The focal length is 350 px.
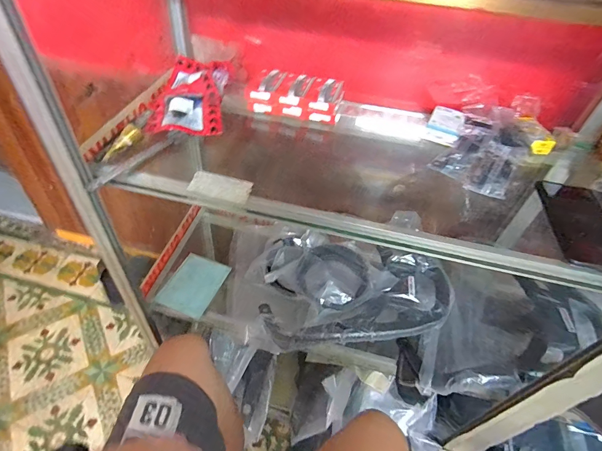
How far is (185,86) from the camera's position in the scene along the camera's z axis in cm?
64.8

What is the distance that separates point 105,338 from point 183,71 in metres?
0.94

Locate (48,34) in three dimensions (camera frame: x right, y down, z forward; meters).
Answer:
(-0.308, -0.232, 0.407)

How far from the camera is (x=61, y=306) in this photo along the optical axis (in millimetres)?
1201

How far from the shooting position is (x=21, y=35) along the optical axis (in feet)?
1.14

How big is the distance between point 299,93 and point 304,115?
0.04m

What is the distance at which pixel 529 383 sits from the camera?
2.000ft

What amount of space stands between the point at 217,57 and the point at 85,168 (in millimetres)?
358

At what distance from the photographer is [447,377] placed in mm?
654

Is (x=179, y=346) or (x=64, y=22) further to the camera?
(x=179, y=346)

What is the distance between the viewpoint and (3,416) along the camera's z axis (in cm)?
96.2

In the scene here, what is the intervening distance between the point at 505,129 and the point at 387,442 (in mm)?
562

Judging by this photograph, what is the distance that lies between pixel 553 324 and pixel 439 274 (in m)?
0.22

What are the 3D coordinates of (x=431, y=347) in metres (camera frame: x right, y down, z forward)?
(0.264, 0.248, 0.718)

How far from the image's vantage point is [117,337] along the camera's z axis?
1.16 m

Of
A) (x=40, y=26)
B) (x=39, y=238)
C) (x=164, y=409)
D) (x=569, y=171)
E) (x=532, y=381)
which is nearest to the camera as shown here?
(x=40, y=26)

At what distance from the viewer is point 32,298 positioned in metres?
1.21

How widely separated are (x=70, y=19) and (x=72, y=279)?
113.7 centimetres

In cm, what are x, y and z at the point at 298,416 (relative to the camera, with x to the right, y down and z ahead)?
(-0.9, 53.2, 96.5)

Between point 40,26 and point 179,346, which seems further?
point 179,346

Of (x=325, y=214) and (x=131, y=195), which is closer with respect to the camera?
(x=325, y=214)

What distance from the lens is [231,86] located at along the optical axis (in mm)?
720

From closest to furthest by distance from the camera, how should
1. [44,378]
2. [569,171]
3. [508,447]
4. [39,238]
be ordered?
1. [569,171]
2. [508,447]
3. [44,378]
4. [39,238]
